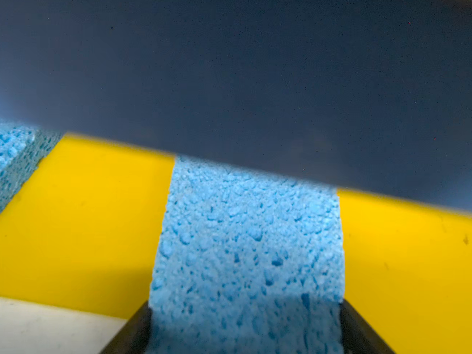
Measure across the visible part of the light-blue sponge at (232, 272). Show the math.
Physical size ≈ 7.1 cm
Edge pixels: (153, 272), (344, 272)
Apparent size = 344 − 153 = 191 px
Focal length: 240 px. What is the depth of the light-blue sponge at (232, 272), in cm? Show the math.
Depth = focal length × physical size / apparent size = 240 × 7.1 / 191 = 8.9 cm
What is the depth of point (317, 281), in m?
0.09
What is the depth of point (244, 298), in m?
0.09
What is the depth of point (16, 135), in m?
0.14
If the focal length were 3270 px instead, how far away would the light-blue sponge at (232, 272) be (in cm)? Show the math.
Depth = focal length × physical size / apparent size = 3270 × 7.1 / 191 = 121.6 cm
